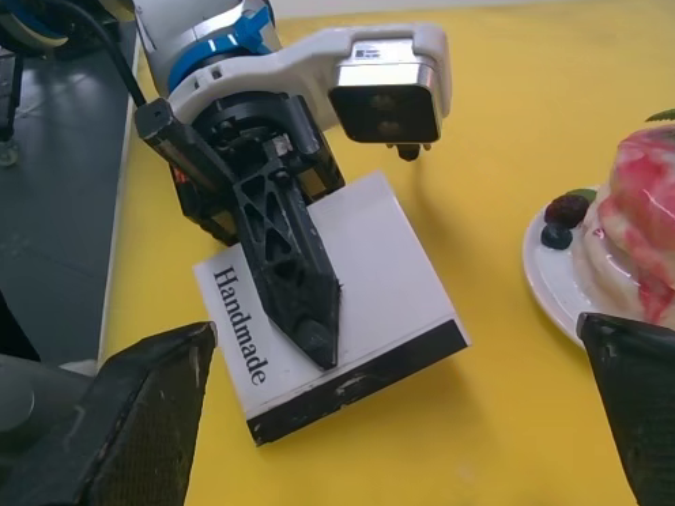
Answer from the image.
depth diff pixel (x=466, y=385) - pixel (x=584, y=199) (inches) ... -1.7
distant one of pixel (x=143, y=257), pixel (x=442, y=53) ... pixel (x=143, y=257)
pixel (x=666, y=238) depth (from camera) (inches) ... 7.1
